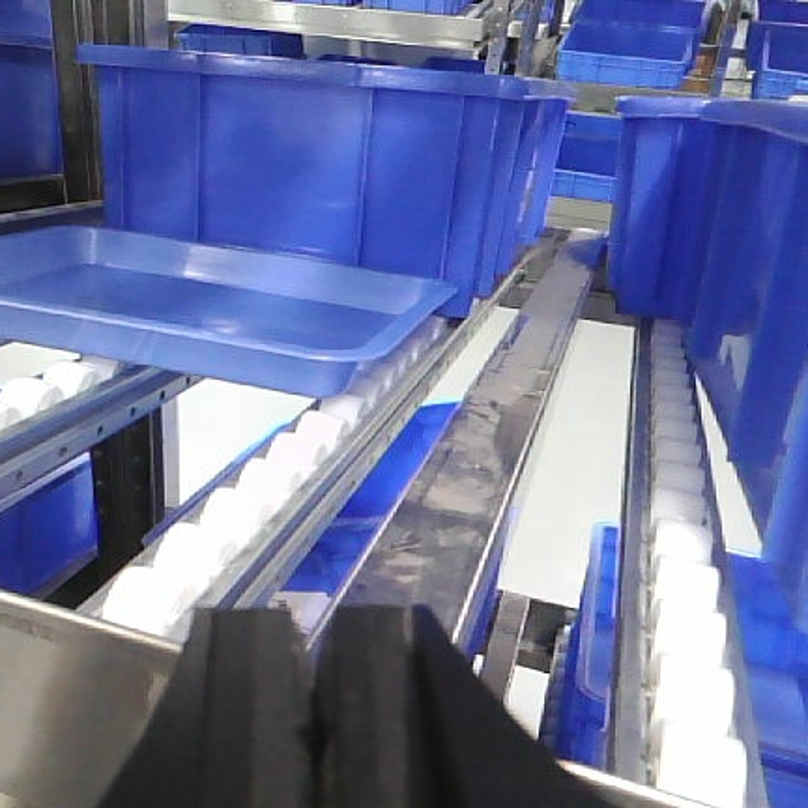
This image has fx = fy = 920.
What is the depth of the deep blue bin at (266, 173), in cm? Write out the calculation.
True size ≈ 31.5 cm
Edge pixels: (105, 157), (494, 196)
Size in the image = √((494 − 105)² + (196 − 157)²) = 391 px
Distance from the camera = focal length × true size / size in the image = 920 × 31.5 / 391 = 74.1 cm
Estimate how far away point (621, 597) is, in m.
0.367
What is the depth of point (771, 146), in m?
0.490
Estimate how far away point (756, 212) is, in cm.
50.9
